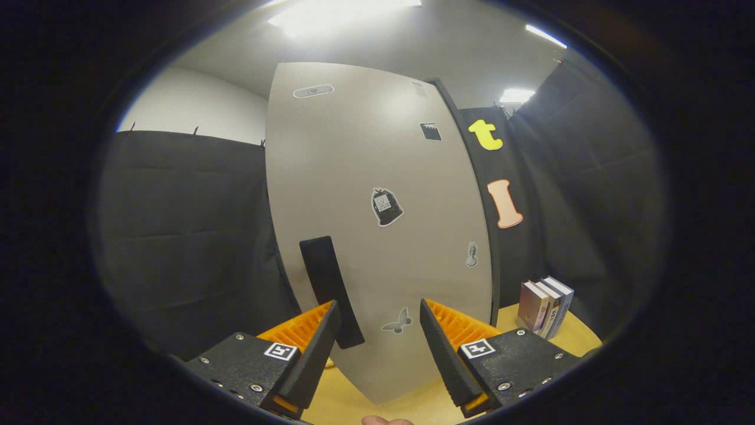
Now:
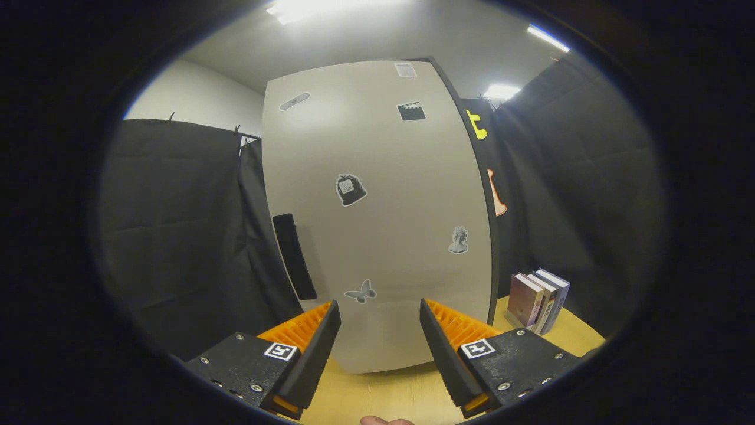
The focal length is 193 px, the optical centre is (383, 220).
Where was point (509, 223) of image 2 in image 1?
[526, 232]
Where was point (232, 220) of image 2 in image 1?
[262, 230]
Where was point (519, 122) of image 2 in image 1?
[533, 129]
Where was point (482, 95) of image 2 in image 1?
[497, 103]
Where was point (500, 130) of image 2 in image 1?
[515, 138]
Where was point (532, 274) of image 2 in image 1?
[540, 282]
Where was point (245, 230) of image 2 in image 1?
[274, 239]
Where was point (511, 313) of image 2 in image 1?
[520, 319]
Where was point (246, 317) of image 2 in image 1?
[272, 319]
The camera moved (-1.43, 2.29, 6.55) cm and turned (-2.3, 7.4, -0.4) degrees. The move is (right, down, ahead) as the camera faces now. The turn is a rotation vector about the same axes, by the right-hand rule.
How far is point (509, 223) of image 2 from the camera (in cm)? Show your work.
Match in image 1: (526, 232)
Lens distortion: too large to triangulate
Estimated depth ≈ 93.6 cm
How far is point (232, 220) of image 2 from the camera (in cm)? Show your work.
Match in image 1: (262, 230)
Lens distortion: too large to triangulate
Estimated depth ≈ 81.2 cm
